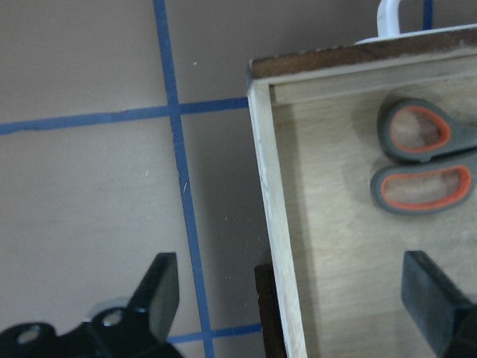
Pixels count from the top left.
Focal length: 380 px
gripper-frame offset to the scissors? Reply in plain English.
11.5 cm to the right, 2.6 cm up and 10.5 cm forward in the hand's frame.
